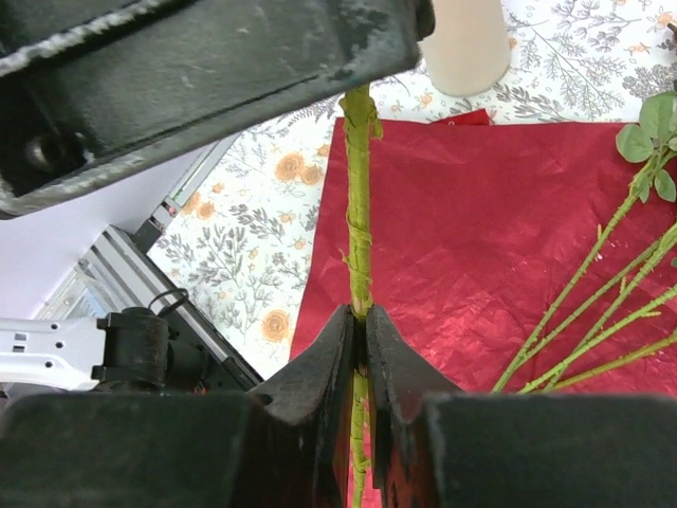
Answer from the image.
[INFO] estimated 3D distance, the cream vase at column 465, row 43 to point column 483, row 128 (inches): 4
[INFO] estimated 3D distance, point column 481, row 484 to point column 287, row 298 (inches): 21
[INFO] estimated 3D distance, point column 347, row 71 to point column 566, row 218 (inches): 17
